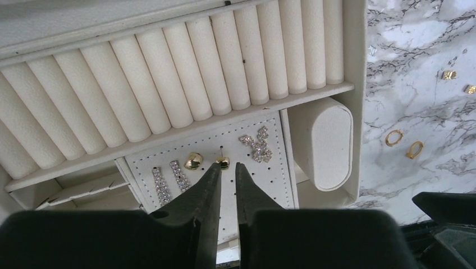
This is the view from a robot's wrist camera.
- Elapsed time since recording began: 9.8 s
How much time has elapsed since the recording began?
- 9.8 seconds have elapsed since the recording began.
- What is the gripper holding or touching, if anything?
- It's hard to tell; possibly a small gold-coloured earring.
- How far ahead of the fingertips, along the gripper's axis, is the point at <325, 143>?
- around 2.2 centimeters
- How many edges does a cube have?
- Twelve edges
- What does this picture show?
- A gripper is above a jewelry box with pale padded rolls and small pieces of jewelry, on a marble-patterned surface.
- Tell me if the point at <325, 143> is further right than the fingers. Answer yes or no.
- yes
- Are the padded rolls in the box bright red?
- No, they are cream.
